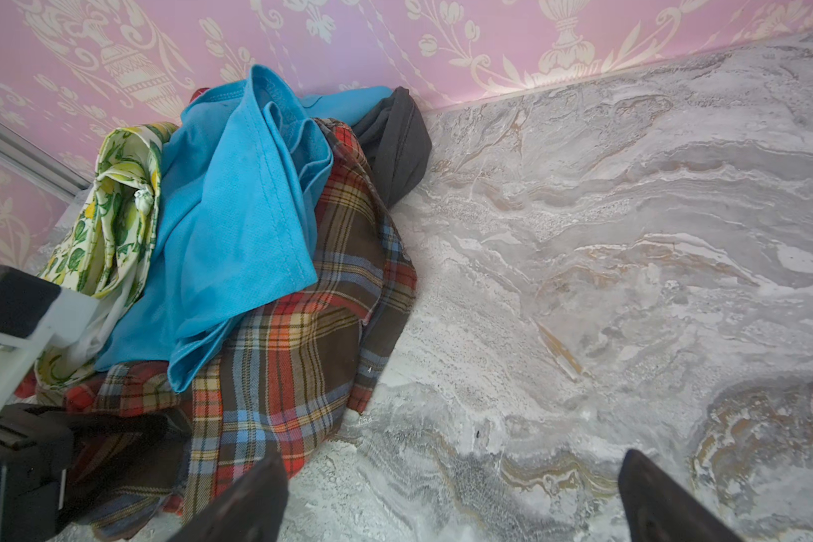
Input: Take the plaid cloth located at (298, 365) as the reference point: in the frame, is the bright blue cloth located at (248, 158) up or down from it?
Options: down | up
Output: up
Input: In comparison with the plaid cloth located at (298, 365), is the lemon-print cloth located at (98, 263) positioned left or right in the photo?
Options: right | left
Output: left
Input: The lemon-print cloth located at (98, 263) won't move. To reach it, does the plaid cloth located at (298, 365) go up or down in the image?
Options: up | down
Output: up
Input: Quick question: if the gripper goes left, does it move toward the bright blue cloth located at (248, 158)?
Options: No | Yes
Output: Yes
